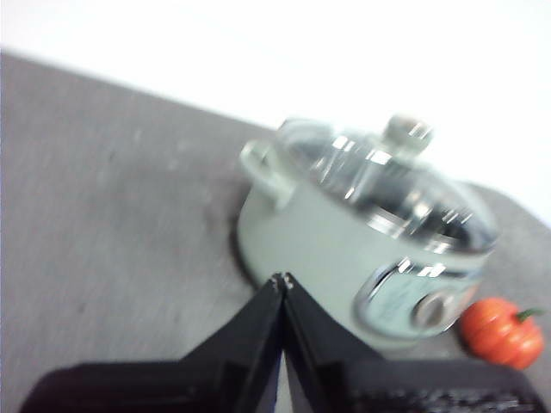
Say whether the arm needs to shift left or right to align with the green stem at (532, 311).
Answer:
Right
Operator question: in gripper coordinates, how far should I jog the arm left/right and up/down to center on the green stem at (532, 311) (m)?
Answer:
0.280 meters right; 0.191 meters down
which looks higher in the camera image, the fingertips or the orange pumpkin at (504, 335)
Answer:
The fingertips
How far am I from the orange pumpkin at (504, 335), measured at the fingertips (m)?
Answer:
Approximately 0.385 meters
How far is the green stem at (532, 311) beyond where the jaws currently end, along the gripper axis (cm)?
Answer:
Approximately 25.4 centimeters
